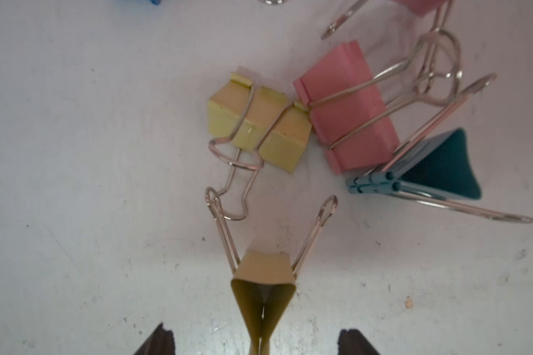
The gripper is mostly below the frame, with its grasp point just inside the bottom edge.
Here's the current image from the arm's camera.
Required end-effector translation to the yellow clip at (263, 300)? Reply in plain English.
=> Looks like 0.0 centimeters to the left, 0.6 centimeters up and 1.5 centimeters forward.
